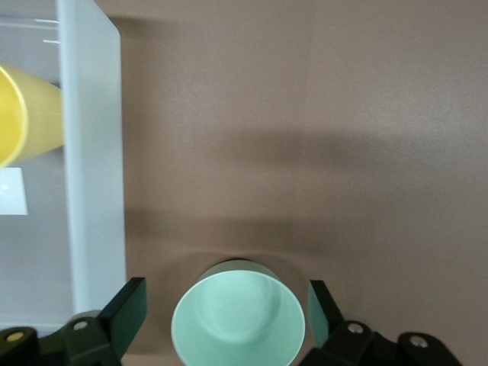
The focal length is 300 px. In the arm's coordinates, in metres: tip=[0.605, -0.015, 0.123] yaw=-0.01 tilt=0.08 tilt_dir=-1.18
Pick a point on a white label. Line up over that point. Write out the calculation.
White label: at (13, 193)
Where the gripper would land: (231, 228)
Gap right in the image ≈ -0.204 m
Gap up in the image ≈ 0.042 m
Image right, in the arm's axes = (cos(yaw), sin(yaw)) = (cos(-0.01), sin(-0.01)) = (1.000, -0.010)
Image up, in the arm's axes = (-sin(yaw), cos(yaw)) = (0.010, 1.000)
Move = gap right · image right + gap up · image up = -0.204 · (1.000, -0.010) + 0.042 · (0.010, 1.000) = (-0.204, 0.044) m
Target = tip + move = (0.605, -0.015) + (-0.204, 0.044) = (0.401, 0.029) m
Length of the move = √((-0.204)² + 0.044²) = 0.209 m
Lined up already (within 0.02 m)? 0.209 ≥ 0.02, so no
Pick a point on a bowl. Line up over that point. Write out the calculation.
Bowl: at (239, 317)
Where the gripper would land: (231, 228)
Gap right in the image ≈ 0.004 m
Gap up in the image ≈ -0.099 m
Image right, in the arm's axes = (cos(yaw), sin(yaw)) = (cos(-0.01), sin(-0.01)) = (1.000, -0.010)
Image up, in the arm's axes = (-sin(yaw), cos(yaw)) = (0.010, 1.000)
Move = gap right · image right + gap up · image up = 0.004 · (1.000, -0.010) + (-0.099) · (0.010, 1.000) = (0.003, -0.099) m
Target = tip + move = (0.605, -0.015) + (0.003, -0.099) = (0.608, -0.114) m
Length of the move = √(0.003² + (-0.099)²) = 0.099 m
Lined up already (within 0.02 m)? 0.099 ≥ 0.02, so no
